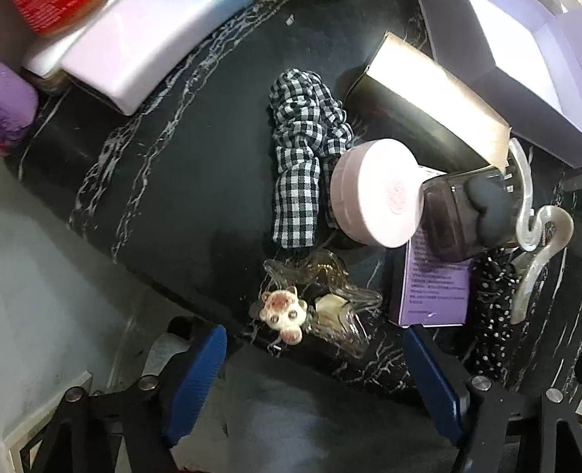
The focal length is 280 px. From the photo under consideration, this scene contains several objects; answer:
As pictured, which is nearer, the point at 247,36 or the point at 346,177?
the point at 346,177

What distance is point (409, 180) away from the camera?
4.72 inches

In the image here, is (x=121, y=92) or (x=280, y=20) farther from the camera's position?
(x=280, y=20)

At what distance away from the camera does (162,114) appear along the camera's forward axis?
0.142 m

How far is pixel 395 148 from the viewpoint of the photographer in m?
0.116

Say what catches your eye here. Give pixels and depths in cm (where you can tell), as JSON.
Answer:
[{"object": "pink round tin", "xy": [374, 193], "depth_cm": 11.2}, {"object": "clear glassy trinket", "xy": [340, 315]}, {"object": "purple card box", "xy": [431, 293], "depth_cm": 13.5}, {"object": "checked scrunchie", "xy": [301, 151], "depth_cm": 12.5}, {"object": "small bear charm", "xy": [283, 314], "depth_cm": 10.7}]

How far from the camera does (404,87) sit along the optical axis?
0.409 ft

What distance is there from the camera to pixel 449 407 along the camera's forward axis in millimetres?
60

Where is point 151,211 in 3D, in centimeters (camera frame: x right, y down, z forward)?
(-7.6, -1.4, 14.1)

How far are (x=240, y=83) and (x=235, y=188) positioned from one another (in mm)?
66

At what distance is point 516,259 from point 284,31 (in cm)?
22.6

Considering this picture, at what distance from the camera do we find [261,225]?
14.9 centimetres

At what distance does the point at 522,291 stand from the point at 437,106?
125 millimetres

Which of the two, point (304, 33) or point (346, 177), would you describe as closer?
point (346, 177)

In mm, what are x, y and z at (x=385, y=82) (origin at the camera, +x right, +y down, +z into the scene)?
(47, -79, 122)

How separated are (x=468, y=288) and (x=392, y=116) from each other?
109 mm

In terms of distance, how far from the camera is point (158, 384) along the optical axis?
71mm

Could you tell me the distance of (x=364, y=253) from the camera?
156mm
